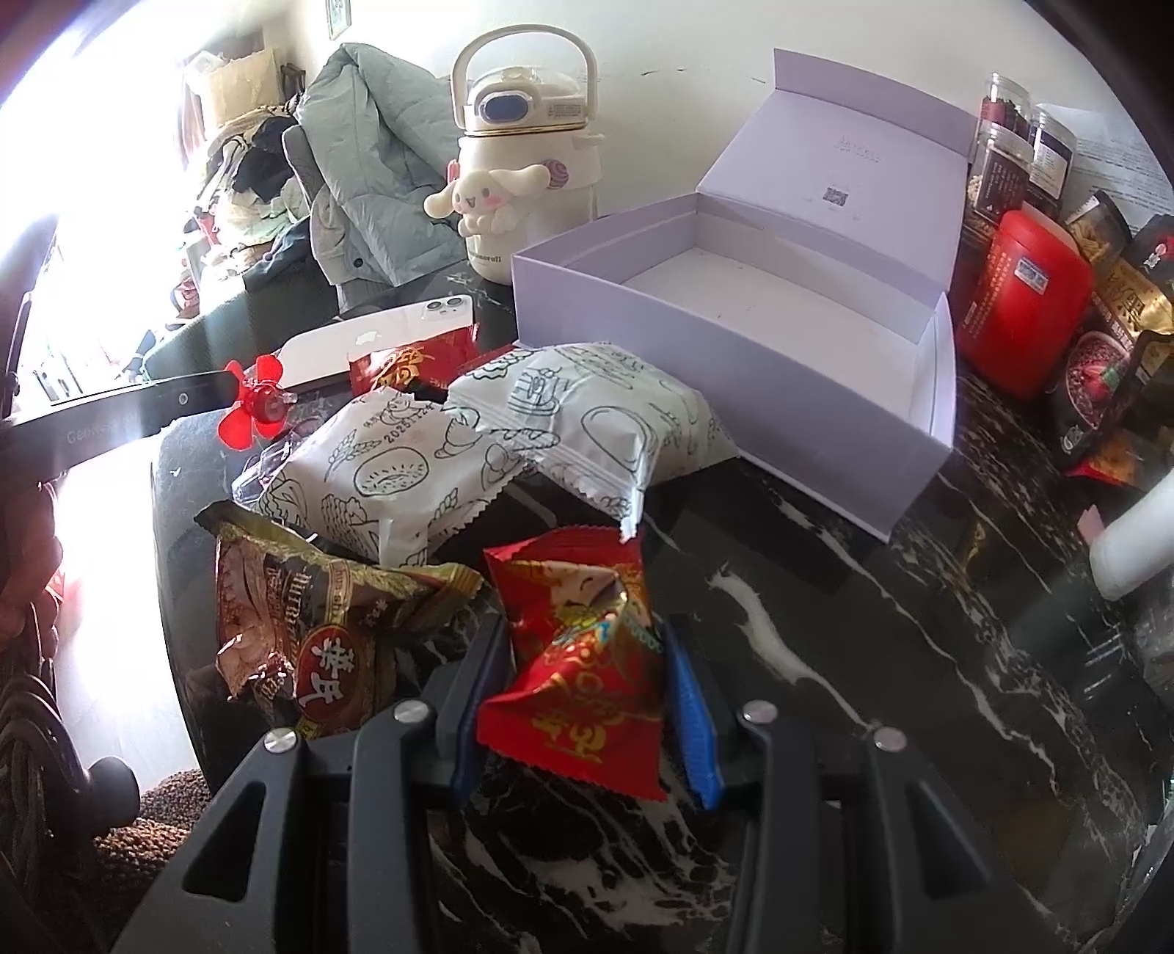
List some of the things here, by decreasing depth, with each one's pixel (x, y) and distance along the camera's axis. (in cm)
lavender gift box: [800, 287], 31.4 cm
white plush toy: [486, 201], 22.3 cm
white thermos bottle: [527, 171], 20.2 cm
white snack packet: [392, 475], 14.3 cm
white snack packet: [604, 424], 13.2 cm
brown snack packet: [307, 634], 10.0 cm

